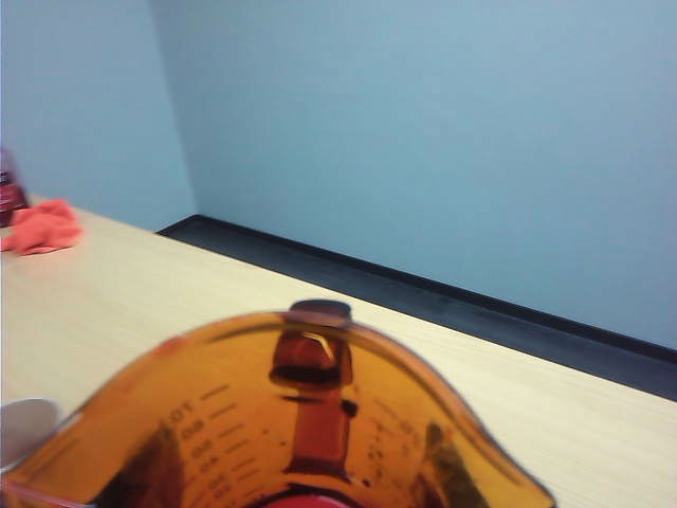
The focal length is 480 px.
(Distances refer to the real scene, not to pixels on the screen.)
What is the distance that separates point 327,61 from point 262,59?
336mm

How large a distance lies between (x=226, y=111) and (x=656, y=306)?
189.2 cm

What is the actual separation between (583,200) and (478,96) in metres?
0.461

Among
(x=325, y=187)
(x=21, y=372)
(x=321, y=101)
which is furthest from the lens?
(x=325, y=187)

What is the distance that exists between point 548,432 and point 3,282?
79.0 centimetres

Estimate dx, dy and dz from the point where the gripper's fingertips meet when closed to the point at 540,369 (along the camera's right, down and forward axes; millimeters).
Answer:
(225, 93, 439)

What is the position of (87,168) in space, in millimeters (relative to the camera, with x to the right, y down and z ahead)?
(-1158, -376, 2177)

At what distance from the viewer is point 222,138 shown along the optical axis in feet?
7.748

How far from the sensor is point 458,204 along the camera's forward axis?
1.749m

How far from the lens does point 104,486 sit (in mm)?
70

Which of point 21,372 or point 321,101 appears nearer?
point 21,372

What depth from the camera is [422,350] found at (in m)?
0.569

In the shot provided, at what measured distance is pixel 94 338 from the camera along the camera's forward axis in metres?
0.617

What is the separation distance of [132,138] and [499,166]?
1.721 meters

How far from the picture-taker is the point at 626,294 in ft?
5.075

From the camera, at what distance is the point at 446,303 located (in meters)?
1.944

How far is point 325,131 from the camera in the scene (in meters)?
1.965

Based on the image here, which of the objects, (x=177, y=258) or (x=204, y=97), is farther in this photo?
(x=204, y=97)

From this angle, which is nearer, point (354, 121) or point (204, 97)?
point (354, 121)

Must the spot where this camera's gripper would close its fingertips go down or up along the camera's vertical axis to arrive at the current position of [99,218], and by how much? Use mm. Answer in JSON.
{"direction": "up", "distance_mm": 104}

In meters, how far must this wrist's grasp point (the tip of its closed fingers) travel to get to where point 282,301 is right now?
0.585

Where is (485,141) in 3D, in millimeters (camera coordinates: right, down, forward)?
(464, -367, 1592)

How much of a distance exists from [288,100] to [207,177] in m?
0.781

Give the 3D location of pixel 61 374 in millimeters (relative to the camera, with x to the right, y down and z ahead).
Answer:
(-328, 141, 560)

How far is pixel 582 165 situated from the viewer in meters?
1.456

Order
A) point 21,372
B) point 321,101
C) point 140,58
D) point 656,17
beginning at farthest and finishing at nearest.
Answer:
point 140,58 → point 321,101 → point 656,17 → point 21,372

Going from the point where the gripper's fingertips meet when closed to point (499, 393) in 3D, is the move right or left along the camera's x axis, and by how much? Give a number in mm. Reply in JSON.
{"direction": "right", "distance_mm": 172}
